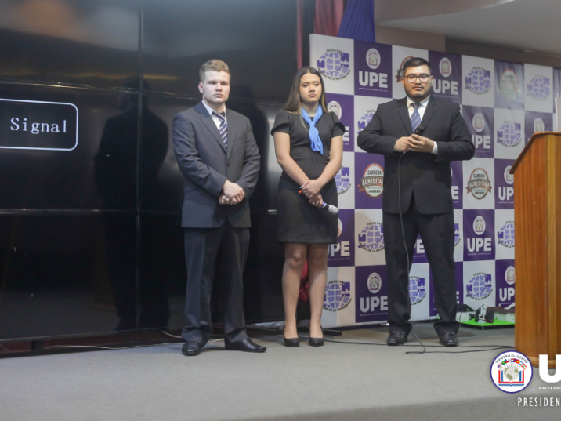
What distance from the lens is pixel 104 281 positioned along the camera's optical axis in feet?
12.2

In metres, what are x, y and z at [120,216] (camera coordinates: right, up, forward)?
(-0.99, -0.04, 3.77)

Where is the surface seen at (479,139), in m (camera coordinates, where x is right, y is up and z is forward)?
(1.69, 0.61, 4.99)

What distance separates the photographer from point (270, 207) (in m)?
4.18

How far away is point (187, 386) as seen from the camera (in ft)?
8.73

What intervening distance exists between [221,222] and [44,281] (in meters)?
1.11

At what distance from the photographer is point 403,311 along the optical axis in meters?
3.61

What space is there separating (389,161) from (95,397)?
2119 millimetres

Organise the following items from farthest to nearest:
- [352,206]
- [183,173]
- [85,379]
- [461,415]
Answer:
[352,206], [183,173], [85,379], [461,415]

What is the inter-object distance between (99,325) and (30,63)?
62.8 inches

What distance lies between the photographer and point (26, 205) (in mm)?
3557

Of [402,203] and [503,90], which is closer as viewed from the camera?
[402,203]

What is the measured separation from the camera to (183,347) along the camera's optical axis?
3.40 metres

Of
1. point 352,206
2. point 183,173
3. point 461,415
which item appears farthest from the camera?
point 352,206

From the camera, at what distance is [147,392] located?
2586 mm

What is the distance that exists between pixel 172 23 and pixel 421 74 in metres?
1.63

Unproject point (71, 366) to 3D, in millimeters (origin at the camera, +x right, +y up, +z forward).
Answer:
(-1078, -808, 3175)

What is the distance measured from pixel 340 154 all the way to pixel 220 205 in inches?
31.7

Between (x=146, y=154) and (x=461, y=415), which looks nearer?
(x=461, y=415)

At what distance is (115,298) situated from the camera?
3.74 m

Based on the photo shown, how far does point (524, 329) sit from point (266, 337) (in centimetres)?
172

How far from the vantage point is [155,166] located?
3863 millimetres

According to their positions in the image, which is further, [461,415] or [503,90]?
[503,90]
